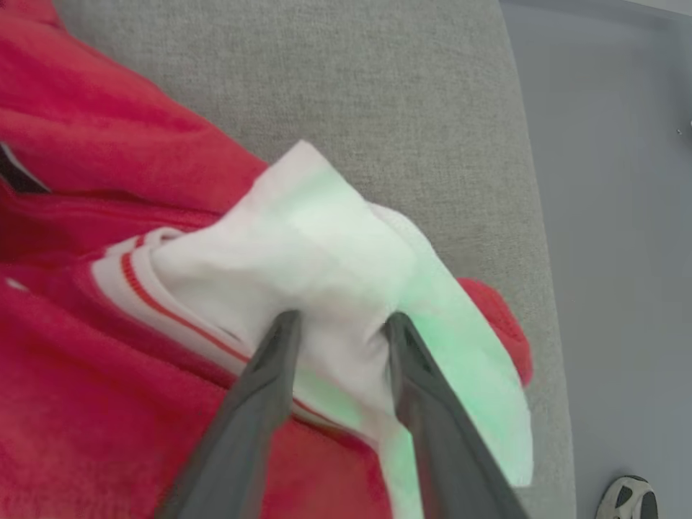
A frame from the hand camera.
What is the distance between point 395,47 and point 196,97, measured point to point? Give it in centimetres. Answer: About 9.9 cm
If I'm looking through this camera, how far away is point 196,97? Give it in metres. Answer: About 0.149 m
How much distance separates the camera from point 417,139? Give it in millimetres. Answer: About 174 mm
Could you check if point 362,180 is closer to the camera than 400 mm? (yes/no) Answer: Yes
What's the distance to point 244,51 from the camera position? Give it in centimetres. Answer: About 15.9 cm
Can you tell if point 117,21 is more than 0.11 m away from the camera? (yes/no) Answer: Yes
